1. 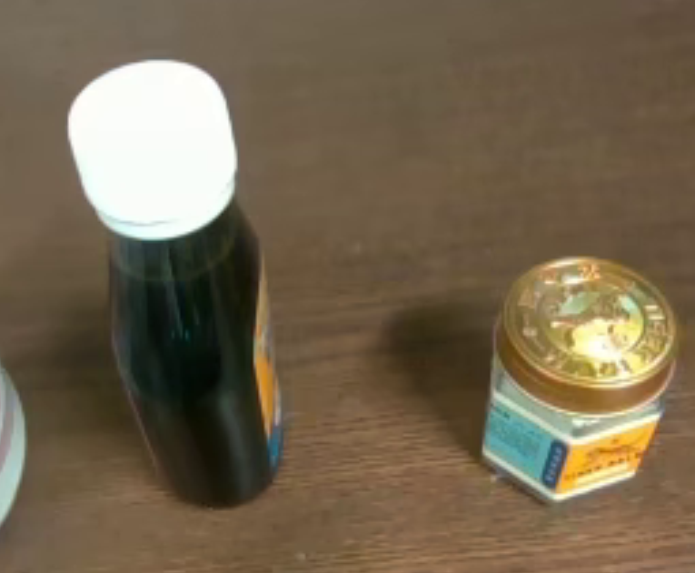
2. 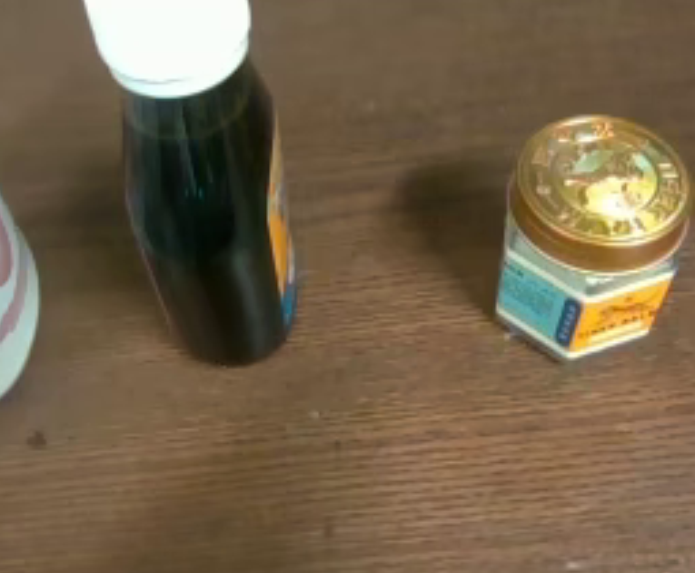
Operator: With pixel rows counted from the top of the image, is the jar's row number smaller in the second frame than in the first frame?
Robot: Yes.
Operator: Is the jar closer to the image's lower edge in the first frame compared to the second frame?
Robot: Yes.
